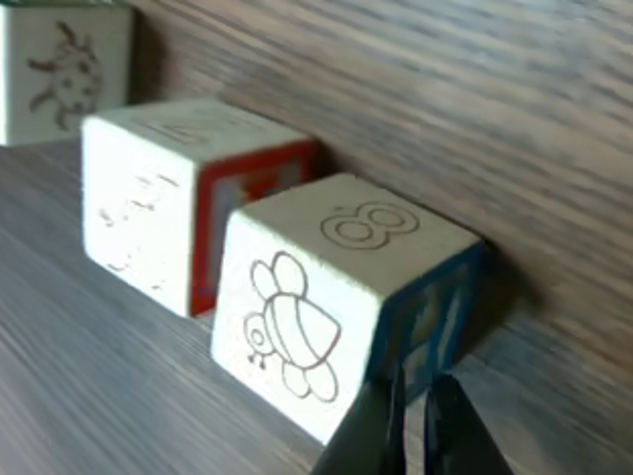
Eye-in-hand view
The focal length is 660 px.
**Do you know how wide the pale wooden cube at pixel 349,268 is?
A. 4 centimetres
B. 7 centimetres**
A

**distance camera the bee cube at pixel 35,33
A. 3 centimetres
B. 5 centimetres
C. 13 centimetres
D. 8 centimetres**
C

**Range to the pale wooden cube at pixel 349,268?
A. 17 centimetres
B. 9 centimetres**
B

